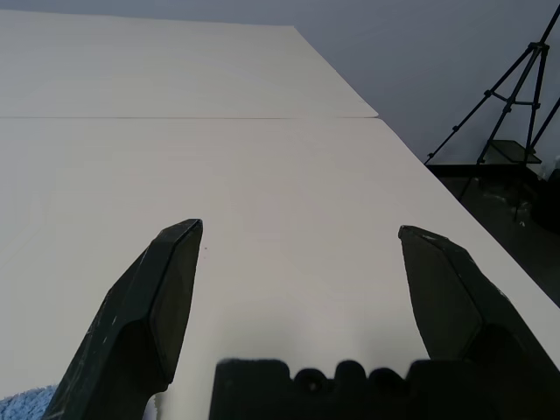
Compute the norm of the vector from pixel column 34, row 262 to pixel column 188, row 227. (in cm)
roughly 18.7 centimetres
Give me the range from the camera to pixel column 171, row 241. (in cm)
roughly 8.9 centimetres
quick q: pixel column 34, row 262 under 10 centimetres from the cam?
no
Please report the distance between the lens and pixel column 224, row 87. (in cm)
roughly 49.0 centimetres
